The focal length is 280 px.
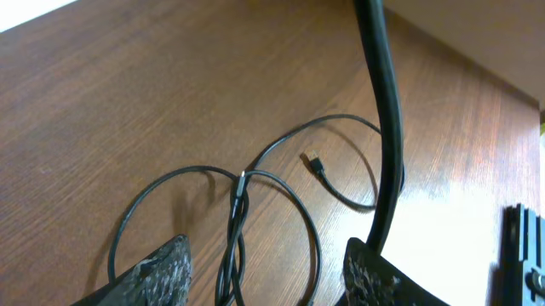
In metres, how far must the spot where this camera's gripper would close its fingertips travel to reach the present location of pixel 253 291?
0.23

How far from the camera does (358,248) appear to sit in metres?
0.09

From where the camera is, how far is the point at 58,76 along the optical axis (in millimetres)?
355

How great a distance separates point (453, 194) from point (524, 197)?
0.486ft

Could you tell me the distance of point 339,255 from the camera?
33.3 cm

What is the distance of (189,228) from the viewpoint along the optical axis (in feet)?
1.00

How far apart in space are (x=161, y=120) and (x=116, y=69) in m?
0.11

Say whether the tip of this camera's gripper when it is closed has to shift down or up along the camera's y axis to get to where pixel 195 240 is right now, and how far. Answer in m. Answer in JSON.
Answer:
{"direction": "down", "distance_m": 0.061}

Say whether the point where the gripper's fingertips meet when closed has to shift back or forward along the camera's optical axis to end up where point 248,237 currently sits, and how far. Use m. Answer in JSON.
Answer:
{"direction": "forward", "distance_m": 0.221}

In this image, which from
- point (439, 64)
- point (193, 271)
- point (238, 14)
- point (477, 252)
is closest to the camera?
point (193, 271)

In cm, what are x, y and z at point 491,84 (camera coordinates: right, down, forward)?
(48.5, -15.3, 60.7)

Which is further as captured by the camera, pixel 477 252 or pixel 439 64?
pixel 439 64

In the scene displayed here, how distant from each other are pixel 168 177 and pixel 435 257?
1.179ft

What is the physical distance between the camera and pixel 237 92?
416mm

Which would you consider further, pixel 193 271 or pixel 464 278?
pixel 464 278

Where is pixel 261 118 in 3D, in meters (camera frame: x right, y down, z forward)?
(-0.018, -0.051, 0.403)

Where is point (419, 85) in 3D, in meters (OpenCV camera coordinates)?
(0.286, -0.133, 0.538)

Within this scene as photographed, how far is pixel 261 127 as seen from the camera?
0.40m

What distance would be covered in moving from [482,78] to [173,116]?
0.66m

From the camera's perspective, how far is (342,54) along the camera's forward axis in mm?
524

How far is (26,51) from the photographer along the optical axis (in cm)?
36.1

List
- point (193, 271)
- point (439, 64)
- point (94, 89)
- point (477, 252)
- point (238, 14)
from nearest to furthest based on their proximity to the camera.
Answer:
1. point (193, 271)
2. point (94, 89)
3. point (477, 252)
4. point (238, 14)
5. point (439, 64)

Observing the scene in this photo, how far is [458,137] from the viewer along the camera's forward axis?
0.49 m

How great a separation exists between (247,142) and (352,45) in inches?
12.79

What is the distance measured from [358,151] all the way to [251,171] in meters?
0.17

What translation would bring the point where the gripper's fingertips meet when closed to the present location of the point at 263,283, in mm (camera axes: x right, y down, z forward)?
(-9, 107, 202)
